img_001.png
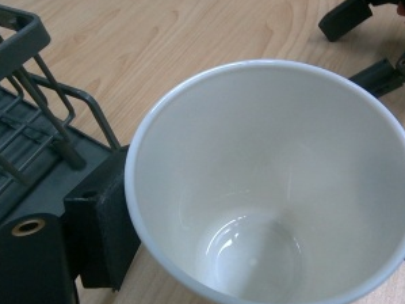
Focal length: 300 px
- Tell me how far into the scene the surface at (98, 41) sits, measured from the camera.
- About 29.0cm.
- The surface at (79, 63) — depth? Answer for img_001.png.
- About 27.4cm.
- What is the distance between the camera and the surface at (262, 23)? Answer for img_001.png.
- About 28.2cm.
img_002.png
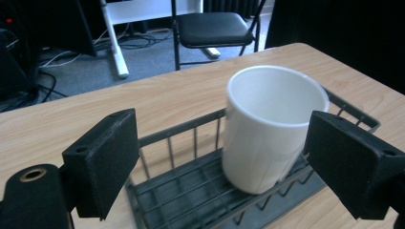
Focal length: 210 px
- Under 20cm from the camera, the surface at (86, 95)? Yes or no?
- No.
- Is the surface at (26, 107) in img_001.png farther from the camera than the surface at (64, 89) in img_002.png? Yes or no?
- No.
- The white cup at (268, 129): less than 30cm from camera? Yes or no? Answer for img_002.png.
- Yes.
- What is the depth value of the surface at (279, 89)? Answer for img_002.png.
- About 18.6cm.
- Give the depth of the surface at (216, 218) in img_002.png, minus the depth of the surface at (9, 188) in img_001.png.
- 3.6cm.
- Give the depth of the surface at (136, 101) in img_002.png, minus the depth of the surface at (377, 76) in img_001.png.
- 19.3cm.
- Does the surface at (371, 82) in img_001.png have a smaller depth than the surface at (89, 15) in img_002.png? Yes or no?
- Yes.
